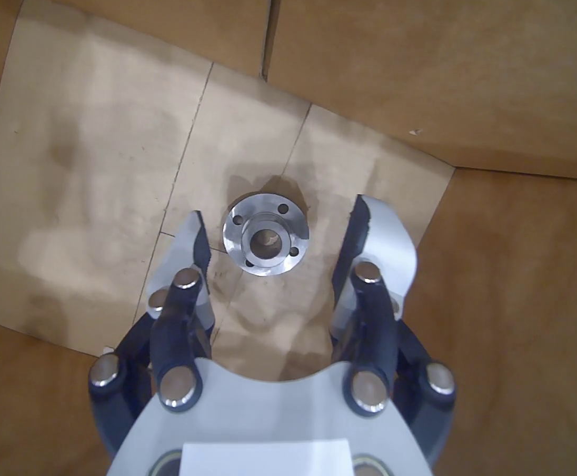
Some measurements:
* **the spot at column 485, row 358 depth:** 12 cm
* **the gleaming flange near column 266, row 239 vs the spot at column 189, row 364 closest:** the spot at column 189, row 364
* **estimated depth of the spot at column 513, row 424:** 10 cm
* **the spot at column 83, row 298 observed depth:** 17 cm
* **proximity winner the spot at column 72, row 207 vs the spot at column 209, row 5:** the spot at column 209, row 5
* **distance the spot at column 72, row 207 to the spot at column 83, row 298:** 6 cm
